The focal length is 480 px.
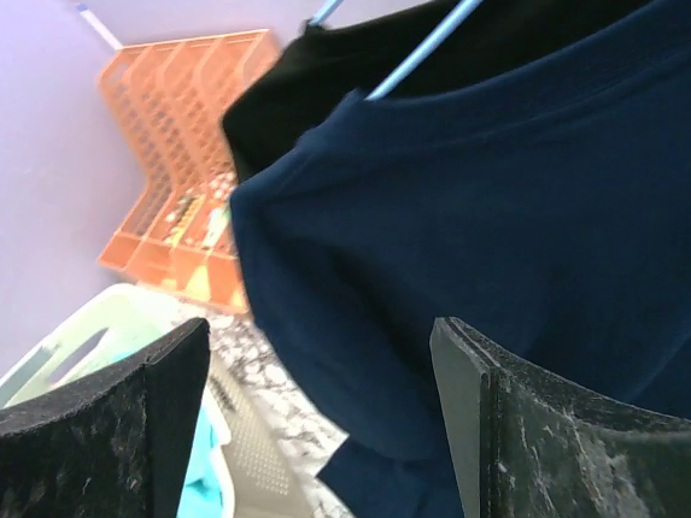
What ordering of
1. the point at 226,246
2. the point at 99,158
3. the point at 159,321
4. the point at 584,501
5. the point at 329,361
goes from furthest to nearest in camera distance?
the point at 99,158
the point at 226,246
the point at 159,321
the point at 329,361
the point at 584,501

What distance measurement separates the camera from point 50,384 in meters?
0.62

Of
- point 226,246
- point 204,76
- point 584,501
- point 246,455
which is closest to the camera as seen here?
point 584,501

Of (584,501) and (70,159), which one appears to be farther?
(70,159)

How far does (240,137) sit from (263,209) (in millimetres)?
98

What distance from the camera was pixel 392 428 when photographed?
0.39 metres

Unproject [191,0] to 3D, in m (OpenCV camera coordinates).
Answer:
(-0.215, -0.360, 0.660)

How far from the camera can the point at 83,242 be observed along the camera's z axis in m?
0.83

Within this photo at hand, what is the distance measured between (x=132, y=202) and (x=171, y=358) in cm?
87.3

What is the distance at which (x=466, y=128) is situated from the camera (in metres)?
0.19

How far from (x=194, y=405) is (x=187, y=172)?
79.1 centimetres

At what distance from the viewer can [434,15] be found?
0.763 ft

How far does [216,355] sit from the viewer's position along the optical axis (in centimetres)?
71.6

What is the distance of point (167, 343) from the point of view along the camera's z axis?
117mm

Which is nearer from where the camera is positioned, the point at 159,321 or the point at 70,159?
the point at 159,321

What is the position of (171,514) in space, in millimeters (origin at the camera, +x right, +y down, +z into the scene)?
(-42, 62, 112)

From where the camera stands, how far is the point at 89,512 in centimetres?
7.5

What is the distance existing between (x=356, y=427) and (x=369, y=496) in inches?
7.18

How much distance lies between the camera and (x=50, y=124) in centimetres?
75.1

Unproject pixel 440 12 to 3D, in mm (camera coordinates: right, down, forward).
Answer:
(46, -120, 232)

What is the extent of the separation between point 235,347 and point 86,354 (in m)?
0.21

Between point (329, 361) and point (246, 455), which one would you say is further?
point (246, 455)

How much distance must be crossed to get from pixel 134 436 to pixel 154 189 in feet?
2.87
